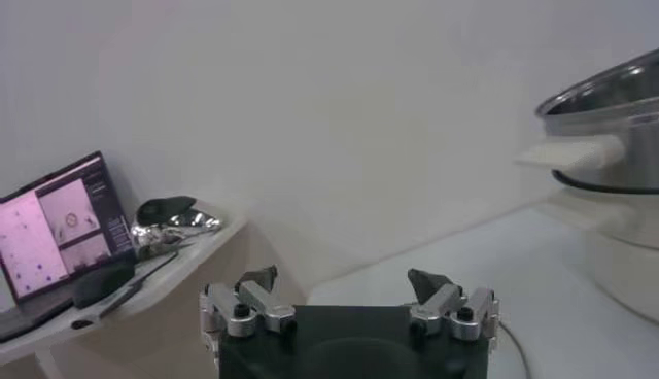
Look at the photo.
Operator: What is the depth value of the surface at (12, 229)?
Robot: It's roughly 843mm from the lens.
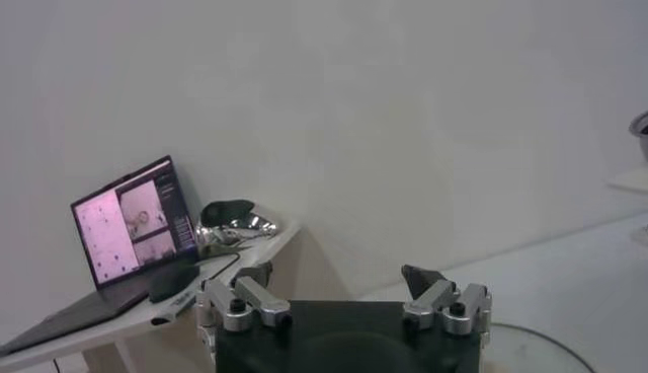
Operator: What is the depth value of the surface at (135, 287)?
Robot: It's roughly 716mm from the lens.
